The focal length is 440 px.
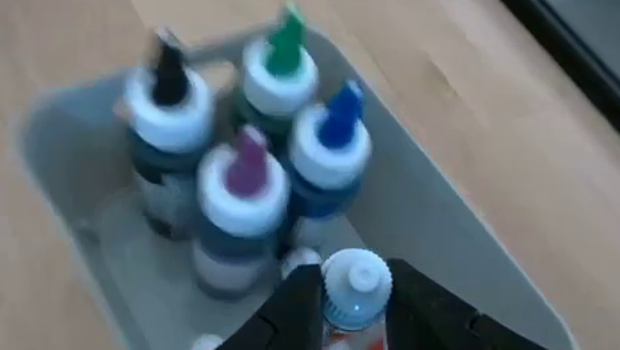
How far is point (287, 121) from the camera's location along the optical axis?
0.553 feet

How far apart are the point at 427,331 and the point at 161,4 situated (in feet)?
0.985

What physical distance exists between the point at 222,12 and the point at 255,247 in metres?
0.215

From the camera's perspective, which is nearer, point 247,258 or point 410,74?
point 247,258

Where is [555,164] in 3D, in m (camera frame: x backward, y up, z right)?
(-0.312, 0.007, 0.177)

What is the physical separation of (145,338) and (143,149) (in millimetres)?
96

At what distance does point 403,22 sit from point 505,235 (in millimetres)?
185

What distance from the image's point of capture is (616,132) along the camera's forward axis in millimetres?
345

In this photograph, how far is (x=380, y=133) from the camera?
0.649 feet

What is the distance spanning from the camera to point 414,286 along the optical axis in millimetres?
87

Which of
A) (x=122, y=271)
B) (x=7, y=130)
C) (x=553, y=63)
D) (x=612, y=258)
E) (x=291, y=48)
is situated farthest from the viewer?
(x=553, y=63)

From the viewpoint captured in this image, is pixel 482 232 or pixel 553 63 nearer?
pixel 482 232

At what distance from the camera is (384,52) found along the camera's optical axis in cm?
33.0

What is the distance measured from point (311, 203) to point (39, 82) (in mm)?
192

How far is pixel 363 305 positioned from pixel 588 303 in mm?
244

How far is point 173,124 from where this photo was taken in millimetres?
145

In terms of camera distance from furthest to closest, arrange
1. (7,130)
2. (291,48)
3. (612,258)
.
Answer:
(612,258), (7,130), (291,48)

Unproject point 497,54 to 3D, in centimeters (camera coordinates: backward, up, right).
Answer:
(-36.0, 9.8, 15.3)

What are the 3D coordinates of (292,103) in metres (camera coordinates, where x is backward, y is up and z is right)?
(-0.163, 0.026, -0.006)

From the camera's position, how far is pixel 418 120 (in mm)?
304

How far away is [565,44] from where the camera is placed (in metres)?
0.368

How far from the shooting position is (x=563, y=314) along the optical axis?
0.252 m

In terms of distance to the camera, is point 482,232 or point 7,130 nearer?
point 482,232
